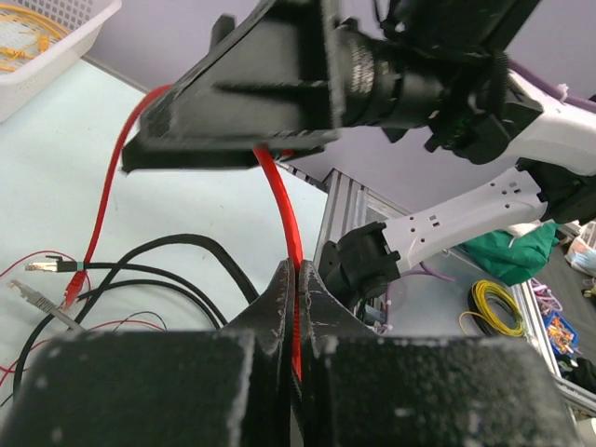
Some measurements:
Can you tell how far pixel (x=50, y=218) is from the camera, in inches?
17.6 in.
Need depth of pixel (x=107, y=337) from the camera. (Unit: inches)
1.4 in.
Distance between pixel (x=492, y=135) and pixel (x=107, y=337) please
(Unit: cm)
28.5 cm.
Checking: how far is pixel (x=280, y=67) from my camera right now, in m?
0.165 m.
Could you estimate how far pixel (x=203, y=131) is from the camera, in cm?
15.0 cm.
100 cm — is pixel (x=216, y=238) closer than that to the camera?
Yep.
